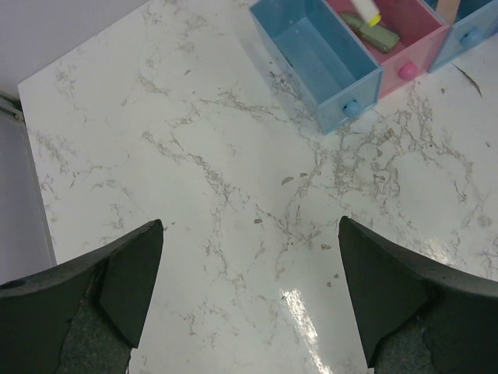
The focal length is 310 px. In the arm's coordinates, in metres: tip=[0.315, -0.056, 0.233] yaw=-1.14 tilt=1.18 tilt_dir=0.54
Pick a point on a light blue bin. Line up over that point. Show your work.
Light blue bin: pixel (334, 74)
Spot straight below the gripper: (304, 256)
Gap right in the picture ≈ 0.053 m
Gap up in the picture ≈ 0.227 m
Picture right, in the arm's axes = (cos(yaw), sin(yaw)) = (cos(-1.14), sin(-1.14)) = (0.418, -0.909)
Picture up, in the arm's axes = (-sin(yaw), cos(yaw)) = (0.909, 0.418)
Move = gap right * picture right + gap up * picture up = 0.053 * (0.418, -0.909) + 0.227 * (0.909, 0.418) = (0.228, 0.047) m
New position = tip + move = (0.315, -0.056) + (0.228, 0.047) = (0.543, -0.009) m
Length of the move = sqrt(0.228^2 + 0.047^2) = 0.233 m
Lined up to begin with (within 0.02 m)? 0.233 >= 0.02, so no
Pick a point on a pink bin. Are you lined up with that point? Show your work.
Pink bin: pixel (422, 31)
Spot straight below the gripper: (304, 256)
Gap right in the picture ≈ 0.148 m
Gap up in the picture ≈ 0.233 m
Picture right, in the arm's axes = (cos(yaw), sin(yaw)) = (cos(-1.14), sin(-1.14)) = (0.418, -0.909)
Picture up, in the arm's axes = (-sin(yaw), cos(yaw)) = (0.909, 0.418)
Move = gap right * picture right + gap up * picture up = 0.148 * (0.418, -0.909) + 0.233 * (0.909, 0.418) = (0.274, -0.037) m
New position = tip + move = (0.315, -0.056) + (0.274, -0.037) = (0.589, -0.093) m
Length of the move = sqrt(0.274^2 + (-0.037)^2) = 0.276 m
Lined up (within 0.02 m)? 0.276 >= 0.02, so no
